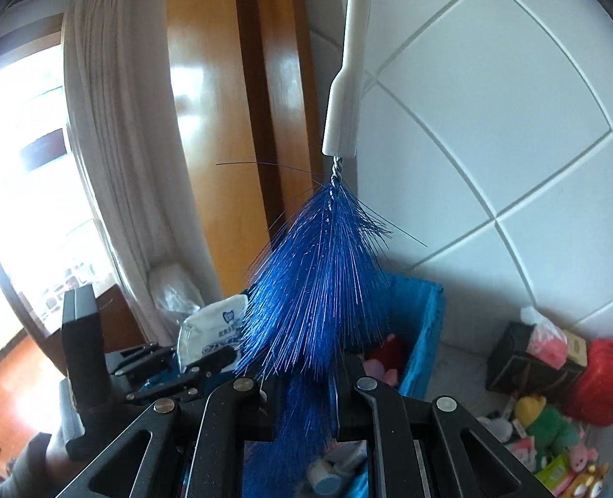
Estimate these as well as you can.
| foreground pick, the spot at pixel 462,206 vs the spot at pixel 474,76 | spot at pixel 474,76 |
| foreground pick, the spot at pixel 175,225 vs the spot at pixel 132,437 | spot at pixel 132,437 |
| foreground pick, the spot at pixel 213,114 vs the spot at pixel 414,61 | spot at pixel 414,61 |
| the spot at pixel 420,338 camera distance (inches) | 16.9 |
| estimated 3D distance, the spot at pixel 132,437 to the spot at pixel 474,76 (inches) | 25.8 |
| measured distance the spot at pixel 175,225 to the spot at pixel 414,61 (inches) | 51.7 |
